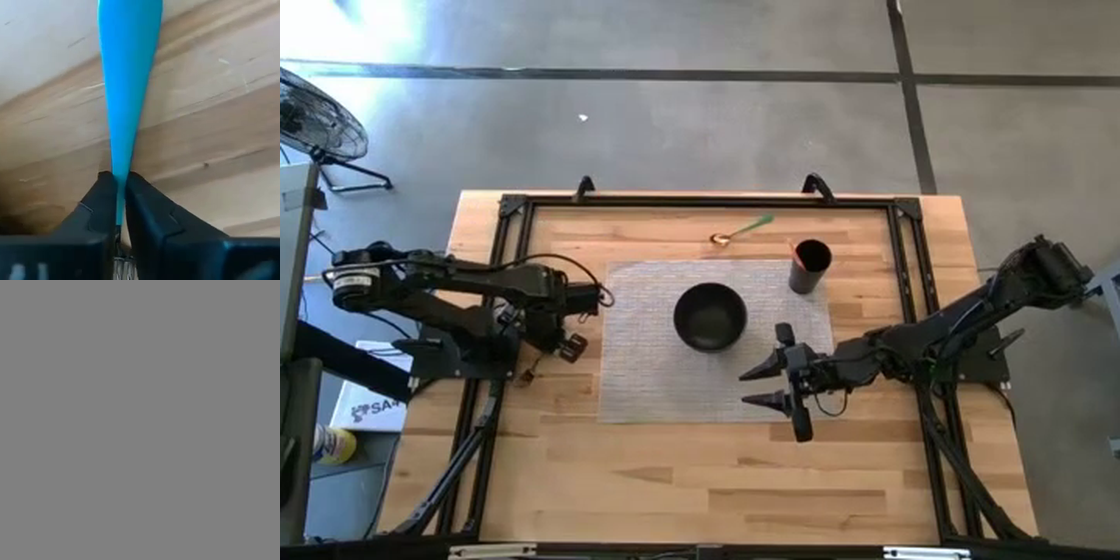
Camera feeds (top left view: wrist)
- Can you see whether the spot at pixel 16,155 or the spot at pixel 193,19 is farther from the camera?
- The spot at pixel 16,155
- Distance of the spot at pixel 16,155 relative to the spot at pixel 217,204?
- 9.1 cm
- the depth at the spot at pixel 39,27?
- 6.9 cm
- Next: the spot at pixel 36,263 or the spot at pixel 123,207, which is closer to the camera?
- The spot at pixel 36,263
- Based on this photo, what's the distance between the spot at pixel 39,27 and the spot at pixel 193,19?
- 4.3 cm
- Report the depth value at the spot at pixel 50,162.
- 9.7 cm
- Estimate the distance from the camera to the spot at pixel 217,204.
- 12.1 cm
